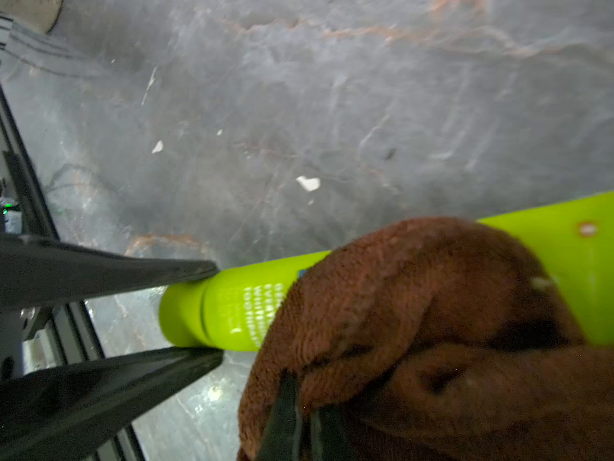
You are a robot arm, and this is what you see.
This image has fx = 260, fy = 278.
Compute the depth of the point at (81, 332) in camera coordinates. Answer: Approximately 7.9 inches.
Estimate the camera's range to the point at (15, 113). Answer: Approximately 11.9 inches.
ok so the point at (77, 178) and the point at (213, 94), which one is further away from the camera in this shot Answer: The point at (77, 178).
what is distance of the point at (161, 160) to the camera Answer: Approximately 6.6 inches.
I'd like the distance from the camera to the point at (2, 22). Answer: Approximately 14.0 inches.
